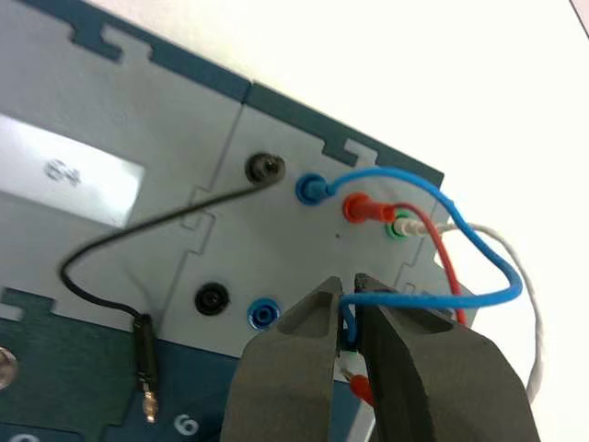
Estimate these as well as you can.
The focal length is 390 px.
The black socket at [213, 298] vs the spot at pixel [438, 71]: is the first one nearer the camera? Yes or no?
yes
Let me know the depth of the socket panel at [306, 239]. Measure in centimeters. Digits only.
17.2
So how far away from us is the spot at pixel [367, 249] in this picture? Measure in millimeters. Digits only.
179
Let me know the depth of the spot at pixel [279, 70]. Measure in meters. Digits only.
0.214
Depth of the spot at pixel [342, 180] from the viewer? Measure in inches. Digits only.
6.7
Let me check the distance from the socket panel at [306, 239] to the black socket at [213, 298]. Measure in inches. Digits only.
1.8
